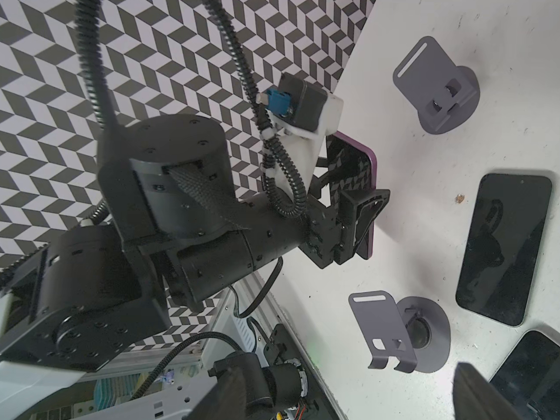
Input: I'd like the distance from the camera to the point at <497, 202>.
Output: Roughly 28.0 cm from the viewpoint.
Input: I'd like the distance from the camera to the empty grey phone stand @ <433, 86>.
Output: Roughly 31.3 cm from the viewpoint.
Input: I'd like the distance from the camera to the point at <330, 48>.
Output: Roughly 59.2 cm from the viewpoint.
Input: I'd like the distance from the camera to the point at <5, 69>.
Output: Roughly 43.8 cm from the viewpoint.
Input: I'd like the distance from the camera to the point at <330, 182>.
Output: Roughly 30.9 cm from the viewpoint.
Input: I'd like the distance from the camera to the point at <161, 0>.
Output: Roughly 45.9 cm from the viewpoint.
